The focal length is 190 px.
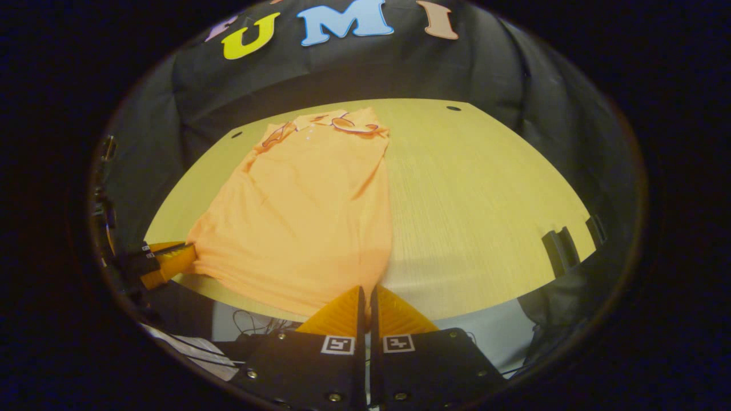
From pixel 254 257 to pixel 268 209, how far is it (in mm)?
86

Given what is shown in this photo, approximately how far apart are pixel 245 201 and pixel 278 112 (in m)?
0.636

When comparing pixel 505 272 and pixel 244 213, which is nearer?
pixel 505 272

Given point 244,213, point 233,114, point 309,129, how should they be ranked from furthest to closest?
1. point 233,114
2. point 309,129
3. point 244,213

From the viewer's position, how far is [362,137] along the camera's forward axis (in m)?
0.361

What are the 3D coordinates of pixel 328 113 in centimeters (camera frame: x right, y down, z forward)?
(-12.2, -35.1, 49.9)

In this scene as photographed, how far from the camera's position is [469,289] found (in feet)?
0.502

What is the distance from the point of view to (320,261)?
0.190 metres

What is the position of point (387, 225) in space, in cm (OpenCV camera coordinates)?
(2.5, 2.1, 21.7)

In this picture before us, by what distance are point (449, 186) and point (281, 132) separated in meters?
0.434

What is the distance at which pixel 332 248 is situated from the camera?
0.200 metres

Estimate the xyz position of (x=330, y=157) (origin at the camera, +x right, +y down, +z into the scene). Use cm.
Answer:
(-6.7, -11.2, 32.3)

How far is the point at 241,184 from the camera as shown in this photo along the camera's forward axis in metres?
0.283

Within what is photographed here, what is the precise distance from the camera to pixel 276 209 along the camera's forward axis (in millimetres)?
242

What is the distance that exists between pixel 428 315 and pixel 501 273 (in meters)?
0.103

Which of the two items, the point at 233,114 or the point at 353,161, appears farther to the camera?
the point at 233,114

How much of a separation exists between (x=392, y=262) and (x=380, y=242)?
3.0 centimetres

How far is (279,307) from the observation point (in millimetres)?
159

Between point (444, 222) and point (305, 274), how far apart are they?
0.582ft

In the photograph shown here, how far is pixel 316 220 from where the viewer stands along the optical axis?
0.227 metres

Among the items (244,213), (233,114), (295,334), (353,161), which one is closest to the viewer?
(295,334)

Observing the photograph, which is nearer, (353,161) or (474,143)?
(353,161)

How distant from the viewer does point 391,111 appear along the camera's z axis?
0.485 meters
